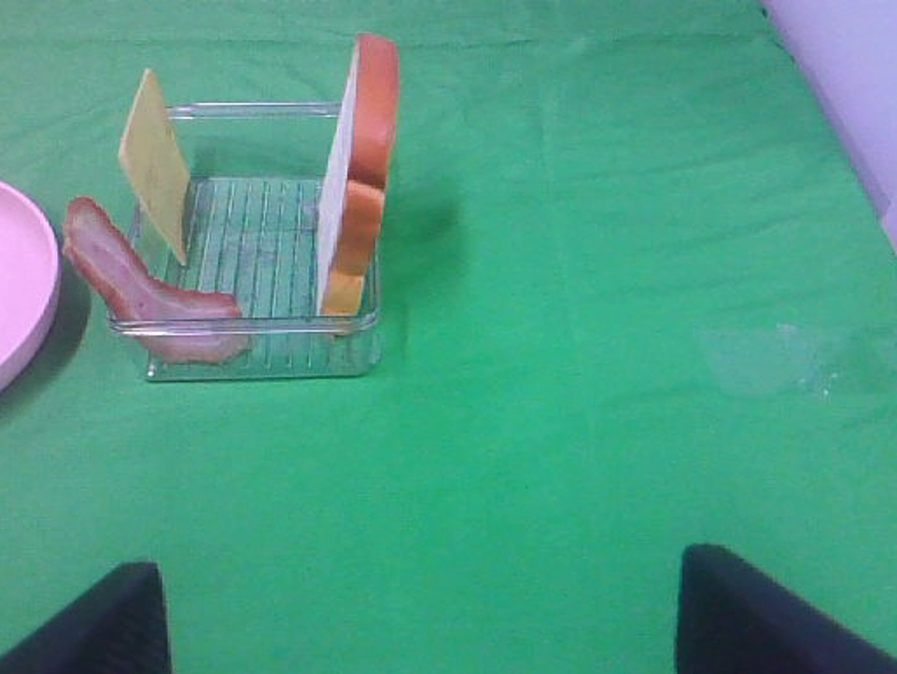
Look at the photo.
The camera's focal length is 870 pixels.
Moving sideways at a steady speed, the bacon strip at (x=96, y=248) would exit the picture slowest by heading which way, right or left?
right

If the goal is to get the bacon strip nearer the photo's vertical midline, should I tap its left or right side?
left

